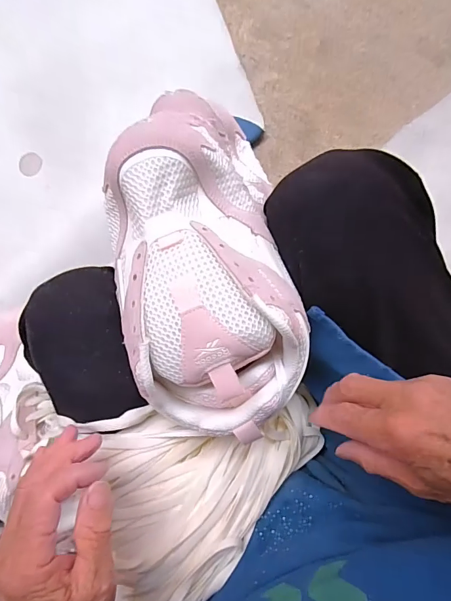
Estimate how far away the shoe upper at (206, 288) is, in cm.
28.2
